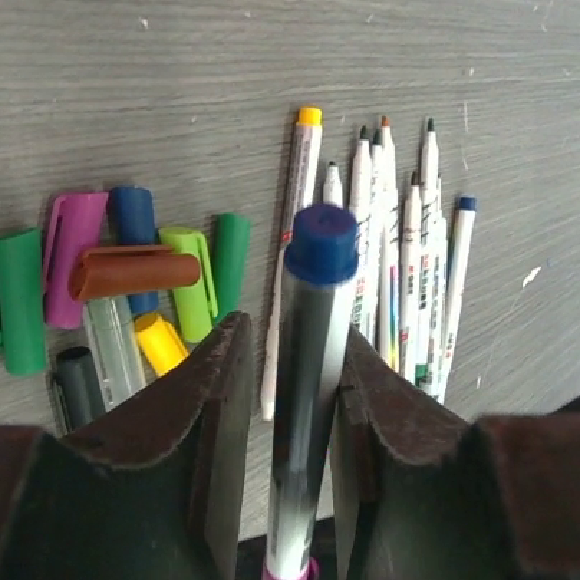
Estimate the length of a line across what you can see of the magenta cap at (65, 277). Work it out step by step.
Physical span ~ 3.9 cm
Edges: (56, 326), (81, 195)
Span in the image = sqrt((81 - 56)**2 + (326 - 195)**2) = 133 px
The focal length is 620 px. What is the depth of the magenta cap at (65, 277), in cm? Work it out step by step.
Depth = focal length * physical span / span in the image = 620 * 3.9 / 133 = 18.2 cm
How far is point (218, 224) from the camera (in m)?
0.226
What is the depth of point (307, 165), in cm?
24.9
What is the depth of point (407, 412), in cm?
8.4
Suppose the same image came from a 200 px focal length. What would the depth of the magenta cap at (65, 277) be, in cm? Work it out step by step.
Depth = focal length * physical span / span in the image = 200 * 3.9 / 133 = 5.9 cm
